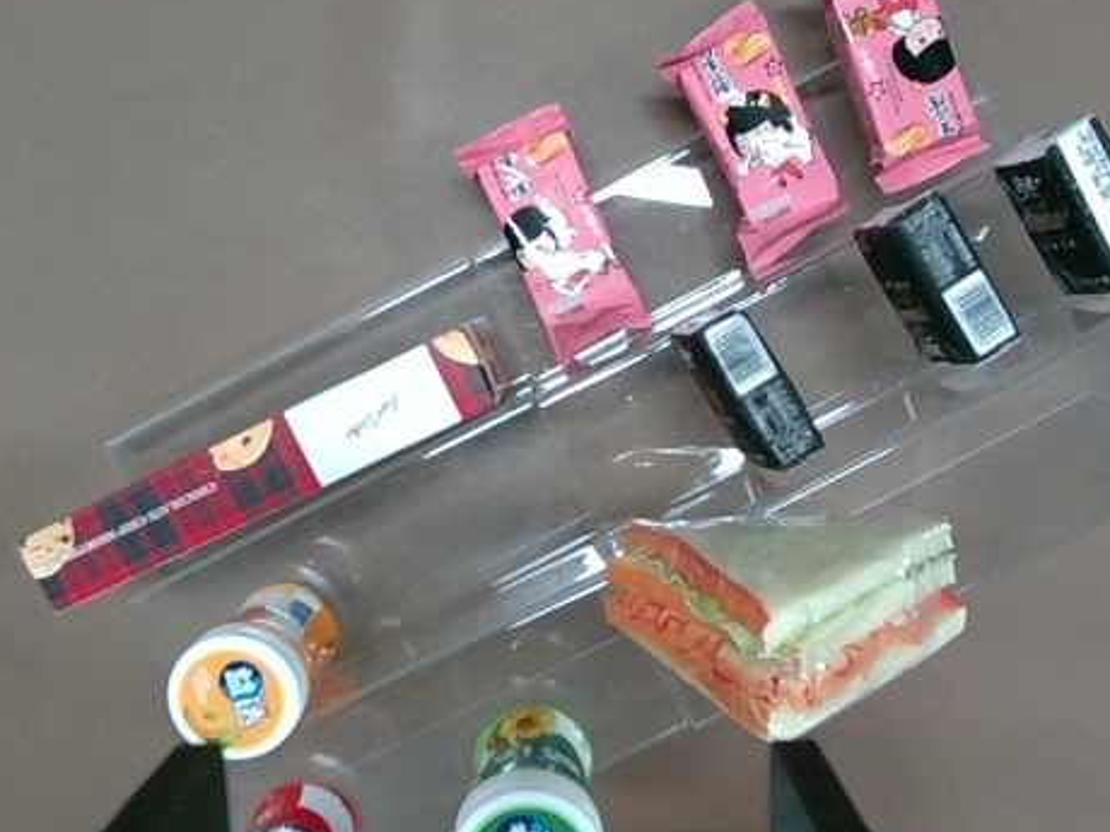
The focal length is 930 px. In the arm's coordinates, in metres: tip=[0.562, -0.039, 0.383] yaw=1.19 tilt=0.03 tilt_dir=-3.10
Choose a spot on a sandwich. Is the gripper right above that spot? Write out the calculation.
Sandwich: at (787, 616)
Going straight down, the gripper lands at: (562, 457)
Offset right in the picture ≈ 0.078 m
Offset up in the picture ≈ -0.022 m
Picture right, in the arm's axes = (cos(yaw), sin(yaw)) = (cos(1.19), sin(1.19)) = (0.372, 0.928)
Picture up, in the arm's axes = (-sin(yaw), cos(yaw)) = (-0.928, 0.372)
Move = offset right × picture right + offset up × picture up = 0.078 × (0.372, 0.928) + (-0.022) × (-0.928, 0.372) = (0.049, 0.064) m
Target = tip + move = (0.562, -0.039) + (0.049, 0.064) = (0.611, 0.025) m
Distance to move = √(0.049² + 0.064²) = 0.081 m
Lined up (within 0.02 m)? 0.081 ≥ 0.02, so no
